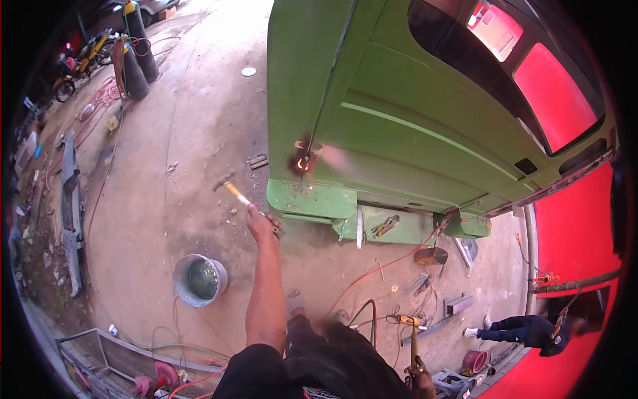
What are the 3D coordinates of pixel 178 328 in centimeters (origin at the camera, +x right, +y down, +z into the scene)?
(-102.1, 89.6, 104.9)

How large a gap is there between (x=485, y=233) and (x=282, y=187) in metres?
1.28

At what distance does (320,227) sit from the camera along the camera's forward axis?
1448 mm

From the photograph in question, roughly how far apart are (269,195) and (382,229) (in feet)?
2.27

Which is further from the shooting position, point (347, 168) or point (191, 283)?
point (191, 283)

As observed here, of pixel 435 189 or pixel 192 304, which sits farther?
pixel 192 304

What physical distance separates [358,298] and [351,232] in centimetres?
59.3

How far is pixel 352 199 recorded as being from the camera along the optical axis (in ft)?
2.88

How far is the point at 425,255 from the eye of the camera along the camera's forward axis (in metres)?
1.39

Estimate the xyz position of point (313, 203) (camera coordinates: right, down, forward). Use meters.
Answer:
(-0.010, -0.020, 0.833)

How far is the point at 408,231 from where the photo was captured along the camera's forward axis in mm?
1159

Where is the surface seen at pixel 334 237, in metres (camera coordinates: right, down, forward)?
(0.133, 0.220, 1.502)

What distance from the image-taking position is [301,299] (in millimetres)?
1313

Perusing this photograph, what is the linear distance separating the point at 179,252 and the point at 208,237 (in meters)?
0.27

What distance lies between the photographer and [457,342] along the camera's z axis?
1341 mm

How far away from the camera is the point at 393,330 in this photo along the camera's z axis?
1.35 metres

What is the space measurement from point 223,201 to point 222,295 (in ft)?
2.24

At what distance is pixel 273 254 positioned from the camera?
1.548 ft

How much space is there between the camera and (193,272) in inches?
44.26

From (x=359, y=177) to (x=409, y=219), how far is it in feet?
2.05

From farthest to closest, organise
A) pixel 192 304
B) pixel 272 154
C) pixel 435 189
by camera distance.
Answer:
1. pixel 192 304
2. pixel 435 189
3. pixel 272 154

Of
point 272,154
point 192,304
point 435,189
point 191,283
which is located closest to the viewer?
point 272,154

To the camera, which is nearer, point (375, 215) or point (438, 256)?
point (375, 215)
